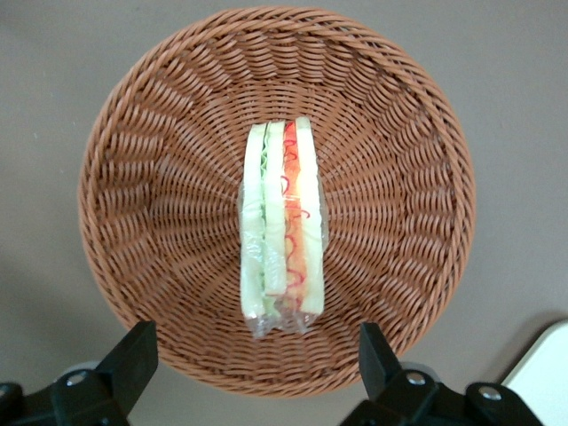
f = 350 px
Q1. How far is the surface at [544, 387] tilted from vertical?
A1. 89 deg

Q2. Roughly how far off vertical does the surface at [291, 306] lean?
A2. 78 deg

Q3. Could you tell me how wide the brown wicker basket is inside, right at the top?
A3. 0.27 metres

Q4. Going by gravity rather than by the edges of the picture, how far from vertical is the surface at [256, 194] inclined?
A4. 47 deg

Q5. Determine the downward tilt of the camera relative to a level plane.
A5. 81 deg

